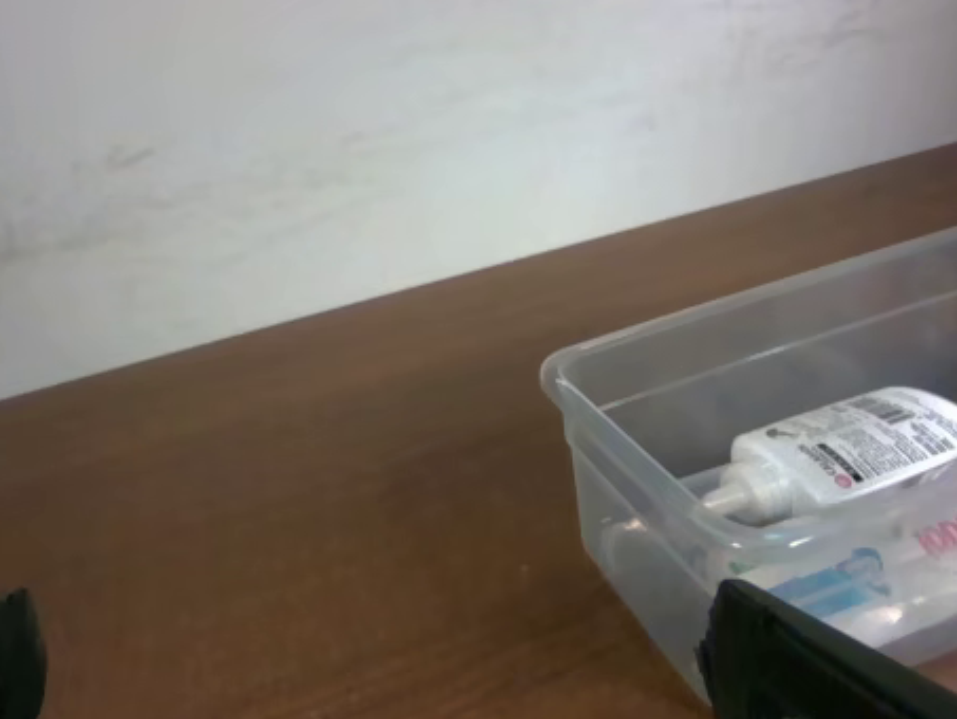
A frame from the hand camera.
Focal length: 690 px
Which way is the container located at <892, 320>, left or right of the gripper jaws? right
Approach-axis distance from fingertips to the container located at <892, 320>, please. (Unit: millimeters) 254
